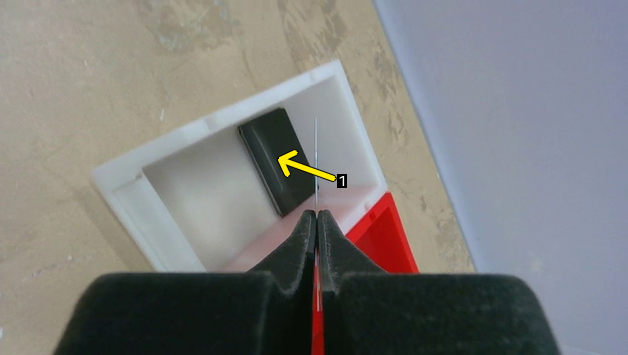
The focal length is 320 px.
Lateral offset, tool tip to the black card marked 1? left: 35 mm
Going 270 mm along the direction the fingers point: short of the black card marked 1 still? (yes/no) no
